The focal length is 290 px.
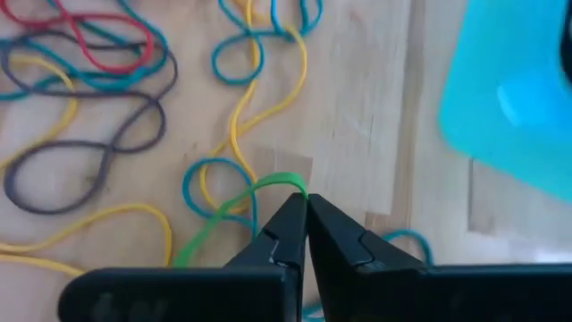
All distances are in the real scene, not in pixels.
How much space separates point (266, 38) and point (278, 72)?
0.02 metres

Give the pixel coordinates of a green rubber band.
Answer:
(281, 177)

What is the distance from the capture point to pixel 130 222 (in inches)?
4.72

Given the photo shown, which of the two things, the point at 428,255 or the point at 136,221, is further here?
the point at 428,255

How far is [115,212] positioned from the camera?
0.12 m

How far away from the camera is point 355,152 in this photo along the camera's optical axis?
146mm

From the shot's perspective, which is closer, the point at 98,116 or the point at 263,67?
the point at 98,116

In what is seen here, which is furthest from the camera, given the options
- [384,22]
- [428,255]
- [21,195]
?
[384,22]

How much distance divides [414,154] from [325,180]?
0.05 metres

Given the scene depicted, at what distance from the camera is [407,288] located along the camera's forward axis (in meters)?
0.04

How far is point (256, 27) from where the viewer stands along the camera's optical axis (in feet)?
0.49

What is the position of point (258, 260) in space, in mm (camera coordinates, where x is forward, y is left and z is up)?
(60, 5, -21)

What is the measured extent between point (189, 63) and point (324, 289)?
11.7 centimetres

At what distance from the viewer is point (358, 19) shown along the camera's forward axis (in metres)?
0.16

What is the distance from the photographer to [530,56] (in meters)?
0.18

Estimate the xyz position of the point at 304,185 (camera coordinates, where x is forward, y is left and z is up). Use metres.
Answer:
(0.137, -0.009, -0.012)

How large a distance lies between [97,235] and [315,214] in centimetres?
9.1

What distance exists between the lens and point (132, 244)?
0.12 meters
